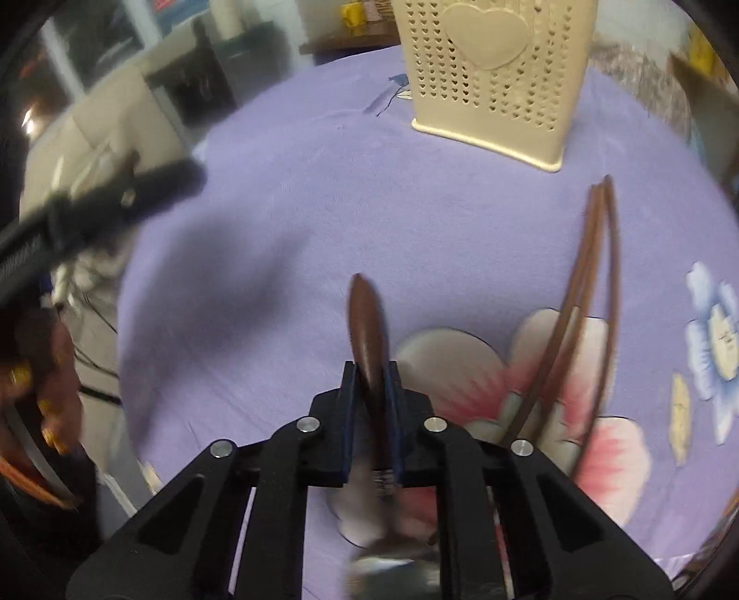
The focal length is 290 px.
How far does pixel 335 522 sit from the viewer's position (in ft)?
0.332

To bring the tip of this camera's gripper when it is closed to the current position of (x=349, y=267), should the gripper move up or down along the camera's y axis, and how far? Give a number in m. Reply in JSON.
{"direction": "up", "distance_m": 0.055}

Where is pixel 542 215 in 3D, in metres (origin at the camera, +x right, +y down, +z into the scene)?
(0.113, -0.055, 0.155)

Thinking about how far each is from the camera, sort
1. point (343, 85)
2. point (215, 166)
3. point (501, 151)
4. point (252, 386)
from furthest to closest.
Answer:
point (343, 85) > point (215, 166) > point (501, 151) > point (252, 386)

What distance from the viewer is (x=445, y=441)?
0.069 meters

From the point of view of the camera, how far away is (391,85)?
0.268 meters

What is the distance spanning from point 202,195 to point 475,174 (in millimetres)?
245

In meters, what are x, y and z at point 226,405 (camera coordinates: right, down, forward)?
(-0.080, 0.059, 0.136)

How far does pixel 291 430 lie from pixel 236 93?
990 millimetres

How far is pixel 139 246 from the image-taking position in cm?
22.5

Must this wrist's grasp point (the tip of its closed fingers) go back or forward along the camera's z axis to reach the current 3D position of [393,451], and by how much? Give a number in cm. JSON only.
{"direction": "back", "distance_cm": 5.6}

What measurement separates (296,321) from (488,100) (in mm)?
196

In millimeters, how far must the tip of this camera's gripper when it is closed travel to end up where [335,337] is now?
29

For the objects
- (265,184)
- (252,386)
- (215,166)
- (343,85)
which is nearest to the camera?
(252,386)

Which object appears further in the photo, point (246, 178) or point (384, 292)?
point (246, 178)

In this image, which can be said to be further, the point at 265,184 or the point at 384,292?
the point at 265,184

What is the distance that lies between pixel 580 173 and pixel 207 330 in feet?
0.989

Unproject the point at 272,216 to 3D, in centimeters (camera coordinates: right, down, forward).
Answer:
(-7.1, -6.0, 19.3)

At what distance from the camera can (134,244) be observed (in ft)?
0.752

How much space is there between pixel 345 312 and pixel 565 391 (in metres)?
0.121

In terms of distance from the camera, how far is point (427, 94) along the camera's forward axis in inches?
6.90

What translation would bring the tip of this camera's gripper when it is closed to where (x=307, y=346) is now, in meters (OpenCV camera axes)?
(-0.033, -0.012, 0.015)

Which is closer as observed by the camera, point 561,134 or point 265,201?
point 561,134

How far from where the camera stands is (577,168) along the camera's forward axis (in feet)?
0.556

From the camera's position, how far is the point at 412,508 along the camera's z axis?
0.325ft

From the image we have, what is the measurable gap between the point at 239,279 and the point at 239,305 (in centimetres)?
2.0

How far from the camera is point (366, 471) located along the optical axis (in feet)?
0.363
